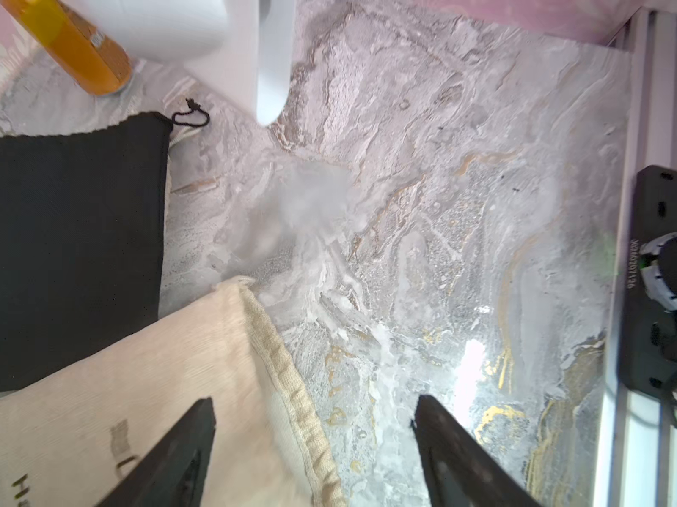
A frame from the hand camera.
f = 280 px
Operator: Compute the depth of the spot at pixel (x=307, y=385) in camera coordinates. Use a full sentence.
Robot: The distance from the camera to the spot at pixel (x=307, y=385) comes out to 9.5 in.
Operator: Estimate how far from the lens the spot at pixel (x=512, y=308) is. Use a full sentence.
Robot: From the viewpoint of this photo, the spot at pixel (x=512, y=308) is 10.4 in away.
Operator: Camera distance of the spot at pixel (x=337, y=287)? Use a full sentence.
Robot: The spot at pixel (x=337, y=287) appears at a camera distance of 10.4 in.
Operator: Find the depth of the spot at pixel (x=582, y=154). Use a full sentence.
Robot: Along the camera's viewing axis, the spot at pixel (x=582, y=154) is 12.1 in out.
